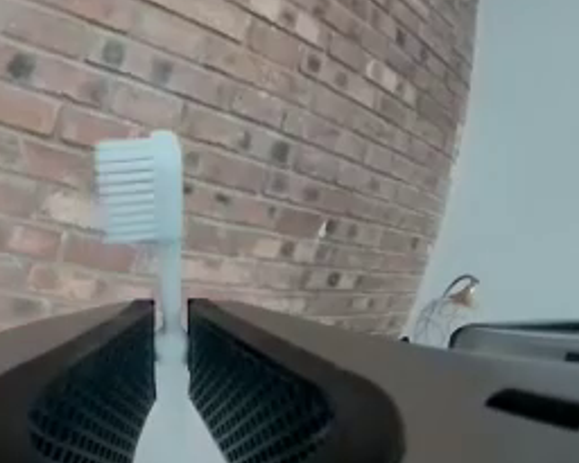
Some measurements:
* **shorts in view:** no
* **can see the toothbrush:** yes
* **pixel <231, 111> compared to pixel <166, 3>, nearer:** pixel <166, 3>
